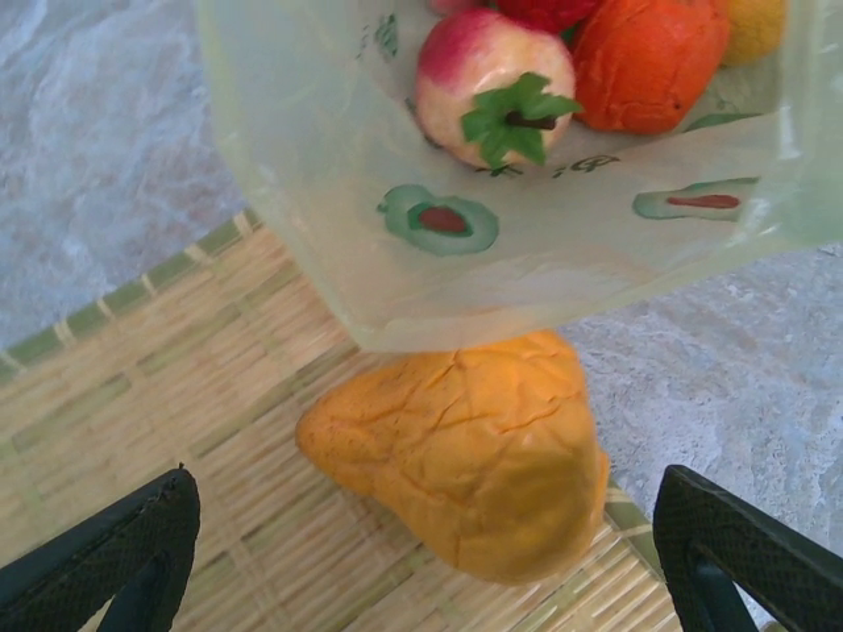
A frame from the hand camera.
Were both items moved onto the same ray from the camera without changing their distances, which would be the occluder, the wrinkled orange fruit at x=461, y=461 or the green leaf at x=499, y=128? Answer: the wrinkled orange fruit
Trimming the image from the bottom edge upward, which of the wrinkled orange fruit at x=461, y=461 or the green leaf at x=499, y=128 stays visible longer? Answer: the green leaf
